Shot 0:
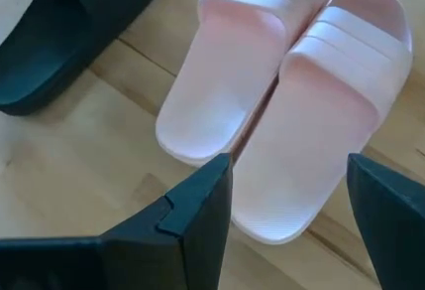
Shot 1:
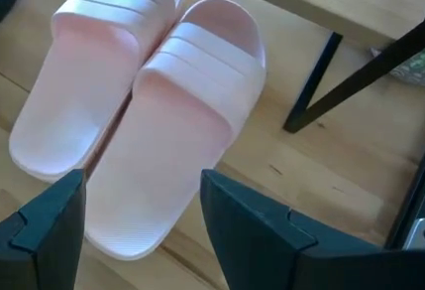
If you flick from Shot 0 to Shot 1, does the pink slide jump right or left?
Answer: Left.
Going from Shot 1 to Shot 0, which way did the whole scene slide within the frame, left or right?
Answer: Right.
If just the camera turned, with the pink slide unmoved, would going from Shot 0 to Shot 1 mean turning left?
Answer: No.
